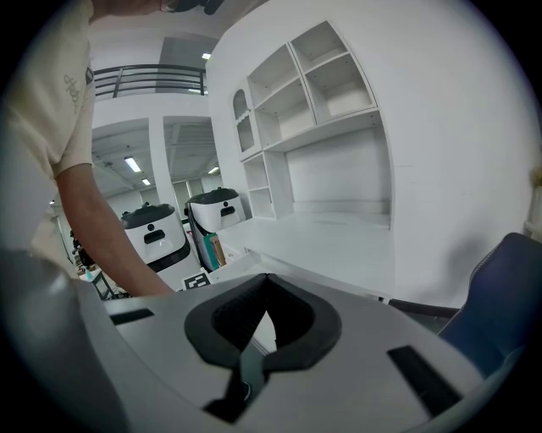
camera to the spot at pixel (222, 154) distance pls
180.3 centimeters
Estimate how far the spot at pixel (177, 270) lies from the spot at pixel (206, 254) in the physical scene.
32.3 centimeters
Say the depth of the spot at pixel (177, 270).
91.9 centimeters
